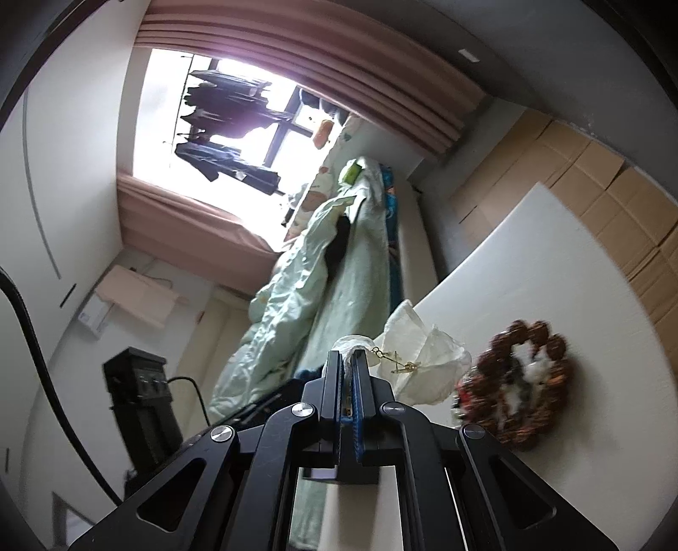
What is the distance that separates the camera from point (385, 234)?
0.896 meters

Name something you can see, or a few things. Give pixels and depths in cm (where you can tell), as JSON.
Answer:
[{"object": "crumpled white tissue", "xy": [418, 360], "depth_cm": 14.5}, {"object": "small gold chain", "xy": [394, 358]}, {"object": "brown bead bracelet", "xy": [523, 382]}]

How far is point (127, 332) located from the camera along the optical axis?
1.873m

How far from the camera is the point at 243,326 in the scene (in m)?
2.464

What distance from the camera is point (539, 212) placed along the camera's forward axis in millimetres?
187

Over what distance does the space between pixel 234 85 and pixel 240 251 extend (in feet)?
4.670

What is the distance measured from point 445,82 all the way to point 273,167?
202.1 centimetres

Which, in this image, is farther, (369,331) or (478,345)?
(369,331)

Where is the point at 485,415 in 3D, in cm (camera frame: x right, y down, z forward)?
(10.1, 8.7, 15.0)

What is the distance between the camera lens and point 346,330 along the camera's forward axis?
57.6cm

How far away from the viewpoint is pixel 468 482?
0.051m

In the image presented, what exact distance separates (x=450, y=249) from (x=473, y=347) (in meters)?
0.933

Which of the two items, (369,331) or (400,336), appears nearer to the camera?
(400,336)

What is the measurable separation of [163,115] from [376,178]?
2272mm

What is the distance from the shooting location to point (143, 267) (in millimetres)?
2249

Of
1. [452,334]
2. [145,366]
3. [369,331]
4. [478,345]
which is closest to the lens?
[145,366]

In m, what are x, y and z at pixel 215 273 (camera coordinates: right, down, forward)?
(-1.246, -0.186, 2.360)

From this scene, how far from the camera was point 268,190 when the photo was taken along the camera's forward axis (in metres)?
2.154
